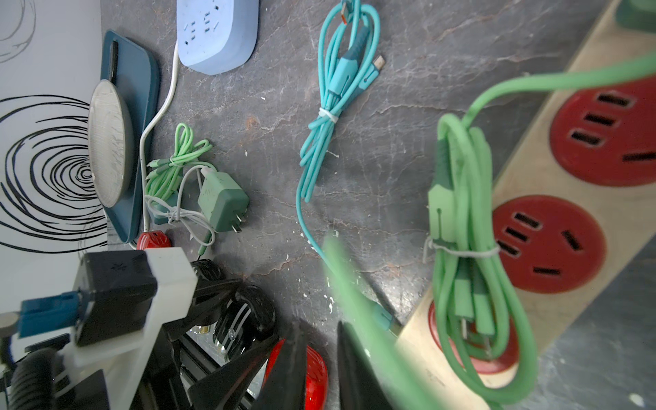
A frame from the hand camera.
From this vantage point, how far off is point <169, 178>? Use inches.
Roughly 10.6 inches from the viewpoint.
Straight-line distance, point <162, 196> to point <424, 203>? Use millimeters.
I'd say 279 millimeters.
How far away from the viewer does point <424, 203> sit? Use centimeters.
14.2 centimeters or so.
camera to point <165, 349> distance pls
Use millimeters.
About 159 millimeters from the camera.
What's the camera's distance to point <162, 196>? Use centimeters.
26.8 centimeters from the camera.
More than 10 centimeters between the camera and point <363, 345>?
no
